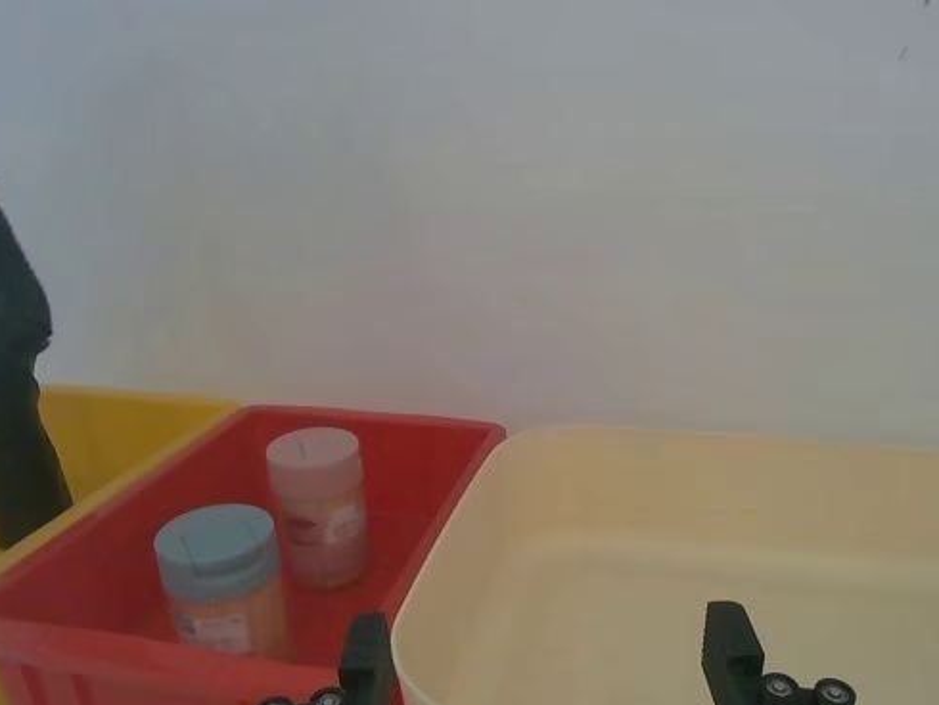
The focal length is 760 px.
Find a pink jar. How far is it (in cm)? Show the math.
Pixel: (313, 460)
Endpoints: (310, 430), (330, 586)
Size in pixels = √((330 − 310)² + (586 − 430)²) = 157 px
Physical size ≈ 8.7 cm
Distance from the camera = focal length × physical size ÷ size in pixels = 760 × 8.7 ÷ 157 = 42.1 cm
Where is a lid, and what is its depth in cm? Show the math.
Pixel: (215, 554)
Endpoints: (158, 562), (274, 544)
Size in pixels = √((274 − 158)² + (562 − 544)²) = 117 px
Physical size ≈ 4.6 cm
Distance from the camera = focal length × physical size ÷ size in pixels = 760 × 4.6 ÷ 117 = 29.9 cm
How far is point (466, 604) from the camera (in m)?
0.371
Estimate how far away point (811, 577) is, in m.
0.438
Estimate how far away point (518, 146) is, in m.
0.474
